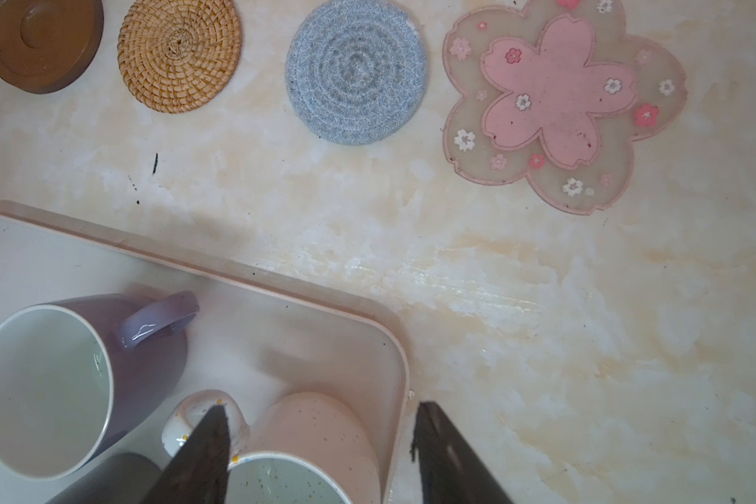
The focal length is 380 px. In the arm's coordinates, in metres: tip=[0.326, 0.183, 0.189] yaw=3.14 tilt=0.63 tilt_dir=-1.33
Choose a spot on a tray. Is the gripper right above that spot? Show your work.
Tray: pixel (273, 343)
Spot straight below the gripper: (361, 323)
Gap right in the image ≈ -0.063 m
Gap up in the image ≈ -0.015 m
Image right, in the arm's axes = (cos(yaw), sin(yaw)) = (cos(3.14), sin(3.14)) = (-1.000, 0.002)
Image up, in the arm's axes = (-sin(yaw), cos(yaw)) = (-0.002, -1.000)
Move = gap right · image right + gap up · image up = -0.063 · (-1.000, 0.002) + (-0.015) · (-0.002, -1.000) = (0.063, 0.015) m
Goal = tip + move = (0.326, 0.183) + (0.063, 0.015) = (0.389, 0.198) m
Length of the move = √(0.063² + 0.015²) = 0.065 m
Lined up (within 0.02 m)? 0.065 ≥ 0.02, so no
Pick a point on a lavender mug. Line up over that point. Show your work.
Lavender mug: pixel (58, 354)
Spot straight below the gripper: (361, 323)
Gap right in the image ≈ -0.201 m
Gap up in the image ≈ -0.018 m
Image right, in the arm's axes = (cos(yaw), sin(yaw)) = (cos(3.14), sin(3.14)) = (-1.000, 0.002)
Image up, in the arm's axes = (-sin(yaw), cos(yaw)) = (-0.002, -1.000)
Move = gap right · image right + gap up · image up = -0.201 · (-1.000, 0.002) + (-0.018) · (-0.002, -1.000) = (0.201, 0.018) m
Goal = tip + move = (0.326, 0.183) + (0.201, 0.018) = (0.527, 0.201) m
Length of the move = √(0.201² + 0.018²) = 0.202 m
Lined up to begin with (within 0.02 m)? 0.202 ≥ 0.02, so no
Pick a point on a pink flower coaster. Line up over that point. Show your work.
Pink flower coaster: pixel (570, 89)
Spot straight below the gripper: (361, 323)
Gap right in the image ≈ 0.145 m
Gap up in the image ≈ 0.146 m
Image right, in the arm's axes = (cos(yaw), sin(yaw)) = (cos(3.14), sin(3.14)) = (-1.000, 0.002)
Image up, in the arm's axes = (-sin(yaw), cos(yaw)) = (-0.002, -1.000)
Move = gap right · image right + gap up · image up = 0.145 · (-1.000, 0.002) + 0.146 · (-0.002, -1.000) = (-0.145, -0.146) m
Goal = tip + move = (0.326, 0.183) + (-0.145, -0.146) = (0.181, 0.037) m
Length of the move = √((-0.145)² + (-0.146)²) = 0.206 m
Lined up to begin with (within 0.02 m)? 0.206 ≥ 0.02, so no
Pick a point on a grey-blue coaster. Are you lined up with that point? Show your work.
Grey-blue coaster: pixel (356, 61)
Spot straight below the gripper: (361, 323)
Gap right in the image ≈ 0.001 m
Gap up in the image ≈ 0.178 m
Image right, in the arm's axes = (cos(yaw), sin(yaw)) = (cos(3.14), sin(3.14)) = (-1.000, 0.002)
Image up, in the arm's axes = (-sin(yaw), cos(yaw)) = (-0.002, -1.000)
Move = gap right · image right + gap up · image up = 0.001 · (-1.000, 0.002) + 0.178 · (-0.002, -1.000) = (-0.001, -0.178) m
Goal = tip + move = (0.326, 0.183) + (-0.001, -0.178) = (0.325, 0.005) m
Length of the move = √((-0.001)² + (-0.178)²) = 0.178 m
Lined up (within 0.02 m)? 0.178 ≥ 0.02, so no
